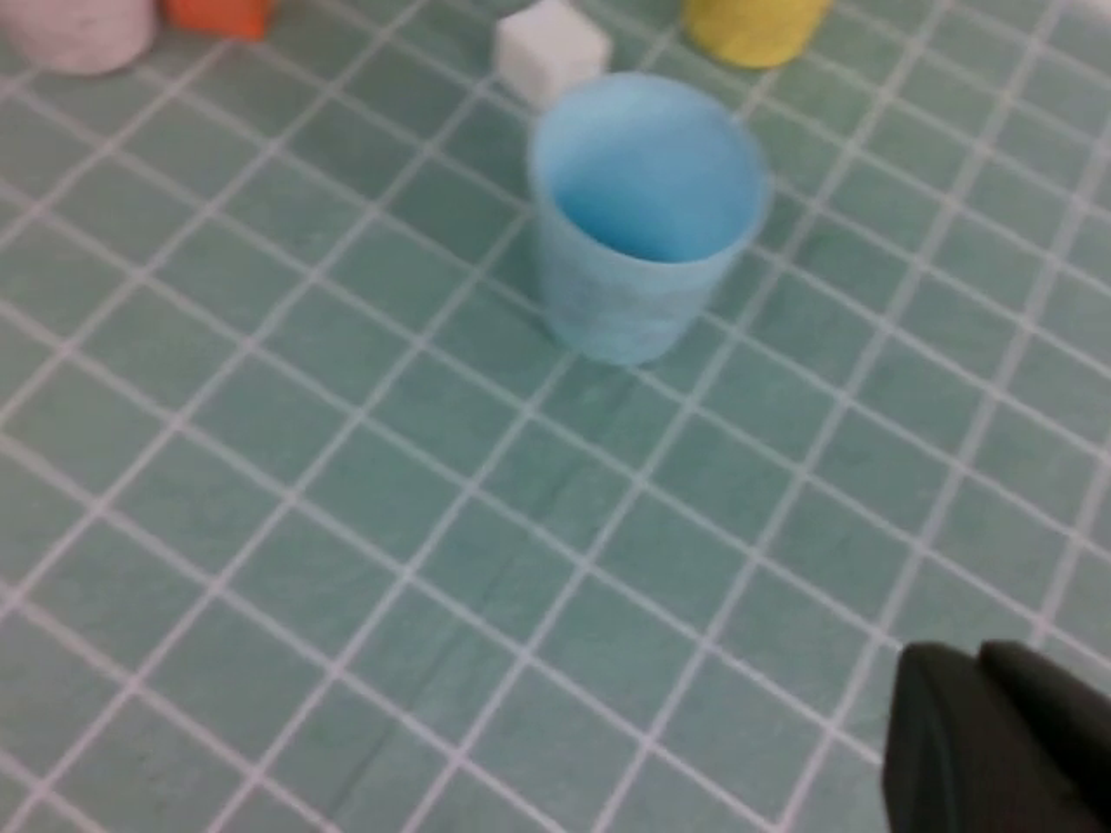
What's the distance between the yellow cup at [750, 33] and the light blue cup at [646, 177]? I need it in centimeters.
approx 12.6 cm

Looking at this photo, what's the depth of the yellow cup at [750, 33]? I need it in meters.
Maybe 0.475 m.

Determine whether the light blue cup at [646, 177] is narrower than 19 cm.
Yes

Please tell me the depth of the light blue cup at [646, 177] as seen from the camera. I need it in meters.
It's about 0.397 m away.

